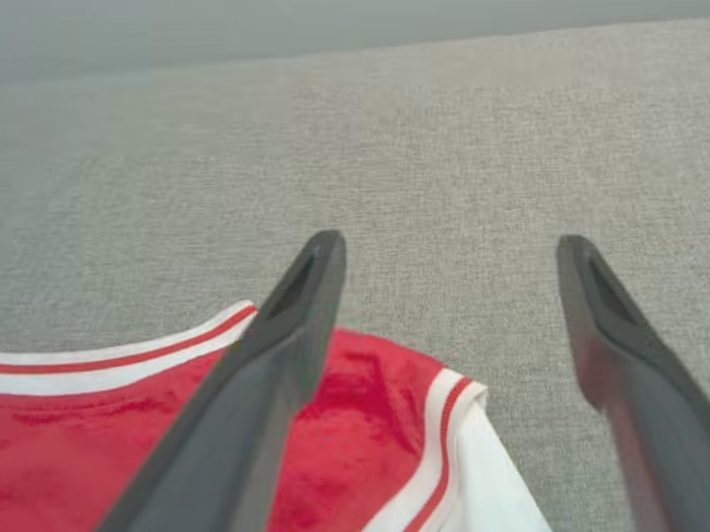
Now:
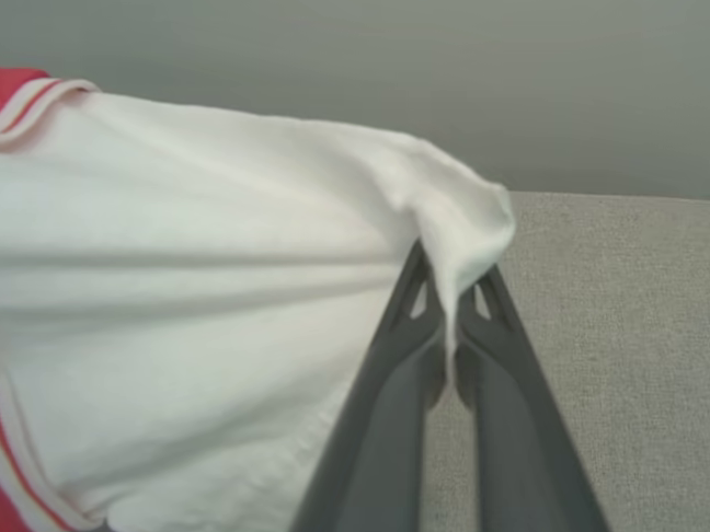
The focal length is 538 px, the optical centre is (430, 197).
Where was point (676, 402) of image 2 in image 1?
out of view
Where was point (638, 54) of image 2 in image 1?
out of view
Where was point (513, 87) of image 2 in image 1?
out of view
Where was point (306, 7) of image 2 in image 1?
out of view
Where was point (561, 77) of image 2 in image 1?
out of view
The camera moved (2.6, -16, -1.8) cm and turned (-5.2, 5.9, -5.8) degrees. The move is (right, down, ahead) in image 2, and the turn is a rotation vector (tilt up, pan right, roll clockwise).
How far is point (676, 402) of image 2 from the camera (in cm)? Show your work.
Same point in image 1: out of view, so can't triangulate
Depth by eye ≈ 30.7 cm
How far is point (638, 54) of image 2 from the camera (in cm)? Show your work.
Same point in image 1: out of view, so can't triangulate
Depth by eye ≈ 49.9 cm
